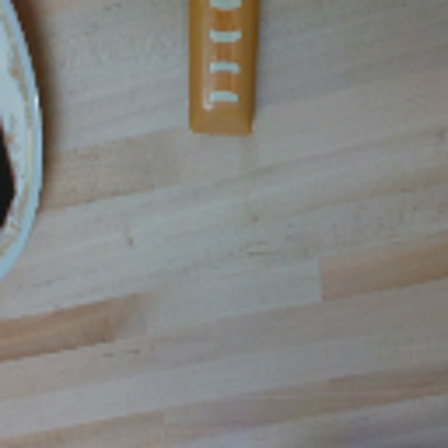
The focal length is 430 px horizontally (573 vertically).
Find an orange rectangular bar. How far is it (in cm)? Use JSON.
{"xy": [222, 33], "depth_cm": 28.7}
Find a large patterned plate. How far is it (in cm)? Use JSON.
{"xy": [19, 103], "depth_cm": 30.0}
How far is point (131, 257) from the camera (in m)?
0.359
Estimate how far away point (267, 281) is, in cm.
37.3
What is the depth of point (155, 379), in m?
0.397
